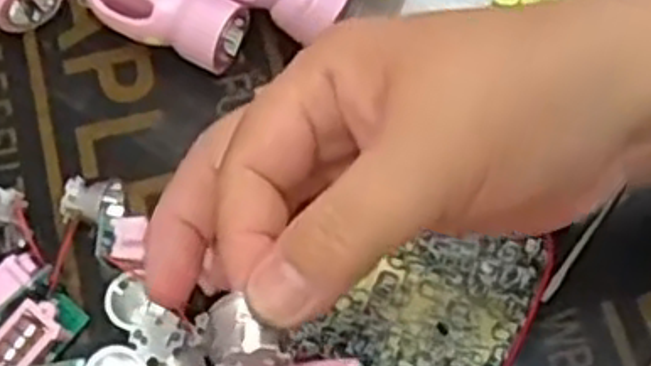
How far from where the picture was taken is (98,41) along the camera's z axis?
1.388ft

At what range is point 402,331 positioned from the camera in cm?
37.2

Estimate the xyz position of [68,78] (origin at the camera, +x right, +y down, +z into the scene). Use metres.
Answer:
(-0.107, -0.043, 0.418)

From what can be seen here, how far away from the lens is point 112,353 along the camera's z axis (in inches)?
13.72

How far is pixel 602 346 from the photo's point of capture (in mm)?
369

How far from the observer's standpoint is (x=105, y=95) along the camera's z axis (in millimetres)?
416

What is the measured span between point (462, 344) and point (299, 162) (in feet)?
0.434

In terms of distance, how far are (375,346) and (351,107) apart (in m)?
0.129

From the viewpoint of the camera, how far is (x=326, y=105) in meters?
0.270

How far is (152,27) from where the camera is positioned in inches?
15.96

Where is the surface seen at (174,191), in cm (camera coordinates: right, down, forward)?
(-4.6, 0.3, 30.0)

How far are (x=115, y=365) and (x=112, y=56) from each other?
13.9 centimetres

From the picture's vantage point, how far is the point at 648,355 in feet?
1.202

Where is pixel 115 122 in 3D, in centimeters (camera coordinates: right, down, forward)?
(-8.6, -2.5, 41.1)

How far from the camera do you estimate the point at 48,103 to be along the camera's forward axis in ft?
1.364
